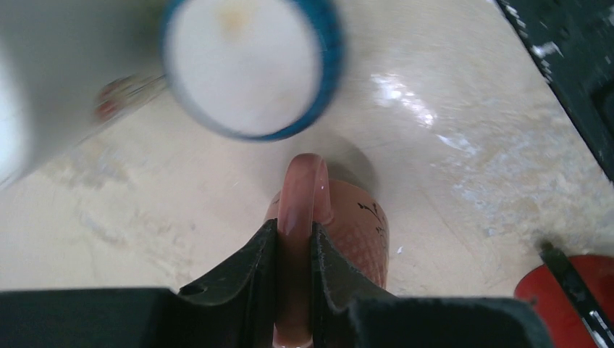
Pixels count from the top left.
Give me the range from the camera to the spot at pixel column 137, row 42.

143mm

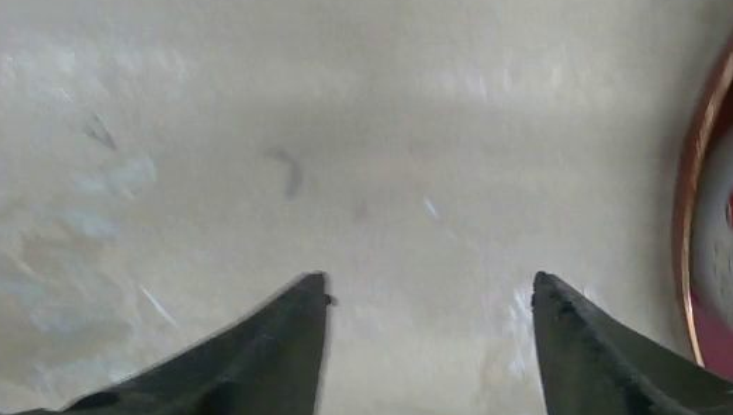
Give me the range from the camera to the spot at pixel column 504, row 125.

231mm

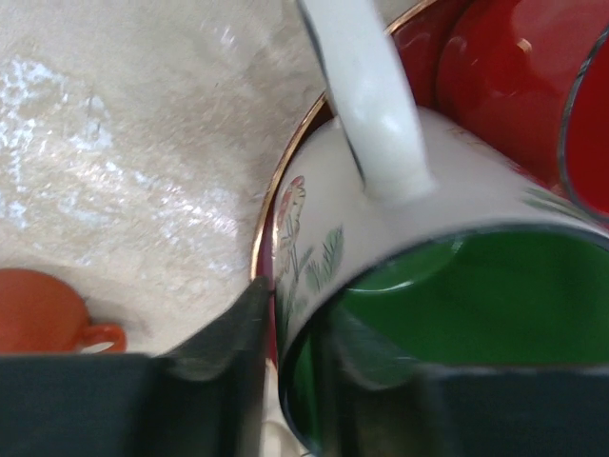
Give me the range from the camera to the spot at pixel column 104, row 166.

184mm

